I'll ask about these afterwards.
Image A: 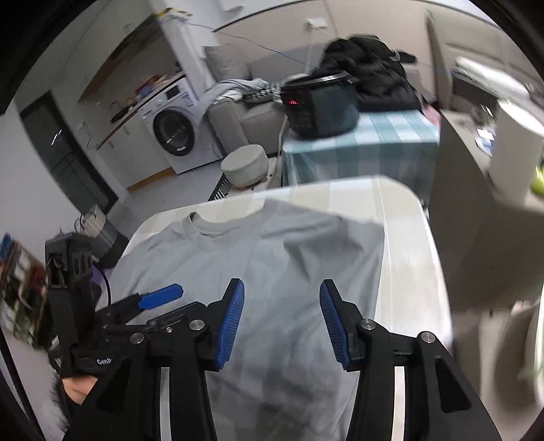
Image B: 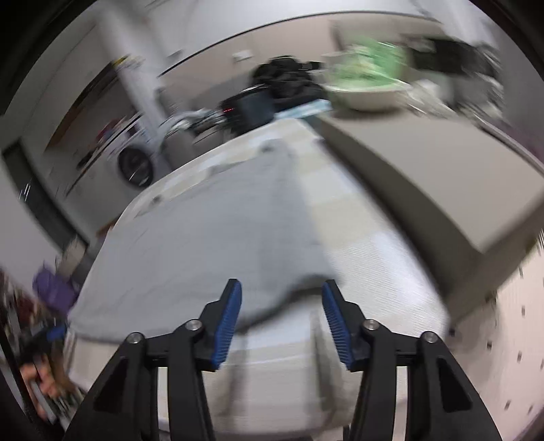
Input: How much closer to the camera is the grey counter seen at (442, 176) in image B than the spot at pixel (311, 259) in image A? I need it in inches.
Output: 6.7
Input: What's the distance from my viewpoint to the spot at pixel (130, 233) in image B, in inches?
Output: 16.6
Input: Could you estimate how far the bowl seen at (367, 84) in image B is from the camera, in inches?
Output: 10.3
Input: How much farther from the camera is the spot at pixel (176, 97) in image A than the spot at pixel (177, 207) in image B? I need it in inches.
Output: 40.0
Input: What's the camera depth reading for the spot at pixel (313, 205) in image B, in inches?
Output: 9.9
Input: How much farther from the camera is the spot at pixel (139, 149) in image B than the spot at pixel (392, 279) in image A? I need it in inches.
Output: 56.0
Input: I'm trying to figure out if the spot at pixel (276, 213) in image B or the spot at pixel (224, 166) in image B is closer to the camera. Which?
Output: spot at pixel (276, 213) in image B
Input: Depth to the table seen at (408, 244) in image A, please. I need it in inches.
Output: 10.5
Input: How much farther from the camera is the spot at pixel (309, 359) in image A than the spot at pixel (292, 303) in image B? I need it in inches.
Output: 1.4
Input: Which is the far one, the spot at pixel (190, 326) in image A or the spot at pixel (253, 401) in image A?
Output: spot at pixel (253, 401) in image A
